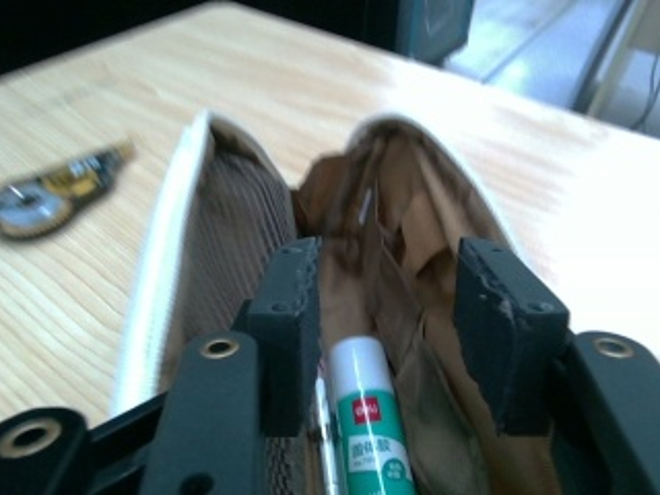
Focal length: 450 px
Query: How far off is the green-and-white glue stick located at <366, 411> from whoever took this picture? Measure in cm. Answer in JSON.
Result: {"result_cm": 17.0}
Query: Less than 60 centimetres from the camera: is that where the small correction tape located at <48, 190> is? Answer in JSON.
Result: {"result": true}
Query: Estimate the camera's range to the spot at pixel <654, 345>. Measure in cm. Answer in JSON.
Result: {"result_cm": 21.7}
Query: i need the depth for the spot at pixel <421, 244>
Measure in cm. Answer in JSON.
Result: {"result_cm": 15.3}
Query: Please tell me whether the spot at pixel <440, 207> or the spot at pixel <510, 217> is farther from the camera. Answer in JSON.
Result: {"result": "spot at pixel <510, 217>"}
